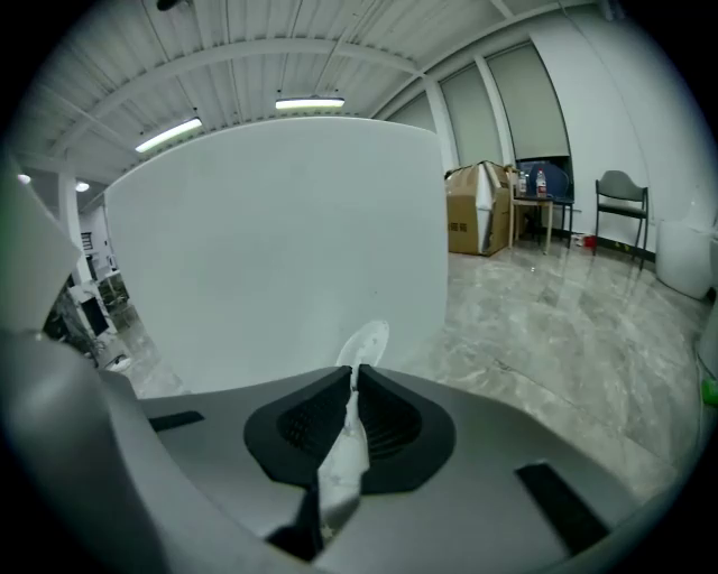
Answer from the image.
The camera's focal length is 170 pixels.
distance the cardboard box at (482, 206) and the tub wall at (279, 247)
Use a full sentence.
Measured in 3D, the distance from the cardboard box at (482, 206) to the tub wall at (279, 247) is 48.3 in.

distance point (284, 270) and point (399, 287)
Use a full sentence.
Measured in 3D, the distance from point (284, 270) to point (399, 287) is 10.2 in.

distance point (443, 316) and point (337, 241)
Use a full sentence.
Measured in 3D, the distance from point (443, 316) to point (337, 241) is 17.4 in.

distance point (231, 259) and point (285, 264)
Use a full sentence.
Measured in 3D, the distance from point (231, 259) to point (285, 264) is 3.4 in.

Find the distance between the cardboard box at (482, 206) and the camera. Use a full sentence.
Along the camera's viewing axis, the cardboard box at (482, 206) is 35.6 in out.

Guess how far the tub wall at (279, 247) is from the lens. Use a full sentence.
The tub wall at (279, 247) appears at a camera distance of 10.1 in.

